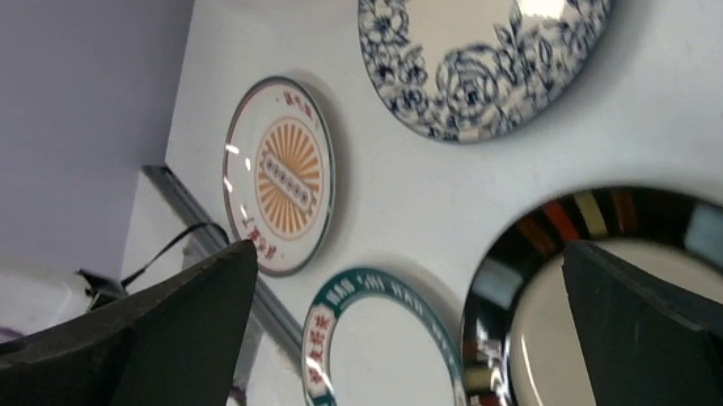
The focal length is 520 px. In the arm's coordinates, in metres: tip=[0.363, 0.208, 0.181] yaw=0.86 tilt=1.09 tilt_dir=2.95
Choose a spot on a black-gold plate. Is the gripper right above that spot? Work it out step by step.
Black-gold plate: pixel (683, 221)
Going straight down, the gripper lands at: (629, 224)
Gap right in the picture: about 0.027 m
Gap up in the picture: about 0.002 m
Picture right, in the arm's axes = (cos(yaw), sin(yaw)) = (cos(0.86), sin(0.86)) = (0.652, 0.758)
Picture up, in the arm's axes = (-sin(yaw), cos(yaw)) = (-0.758, 0.652)
Move = gap right * picture right + gap up * picture up = 0.027 * (0.652, 0.758) + 0.002 * (-0.758, 0.652) = (0.016, 0.022) m
Target = tip + move = (0.363, 0.208) + (0.016, 0.022) = (0.379, 0.230) m
Distance to move = sqrt(0.016^2 + 0.022^2) = 0.027 m
Lined up (within 0.02 m)? 0.027 >= 0.02, so no
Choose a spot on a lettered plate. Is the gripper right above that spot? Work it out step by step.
Lettered plate: pixel (383, 372)
Going straight down, the gripper lands at: (629, 224)
Gap right in the picture: about -0.213 m
Gap up in the picture: about -0.132 m
Picture right, in the arm's axes = (cos(yaw), sin(yaw)) = (cos(0.86), sin(0.86)) = (0.652, 0.758)
Picture up, in the arm's axes = (-sin(yaw), cos(yaw)) = (-0.758, 0.652)
Move = gap right * picture right + gap up * picture up = -0.213 * (0.652, 0.758) + (-0.132) * (-0.758, 0.652) = (-0.039, -0.248) m
Target = tip + move = (0.363, 0.208) + (-0.039, -0.248) = (0.324, -0.040) m
Distance to move = sqrt((-0.039)^2 + (-0.248)^2) = 0.251 m
Lined up (within 0.02 m)? 0.251 >= 0.02, so no
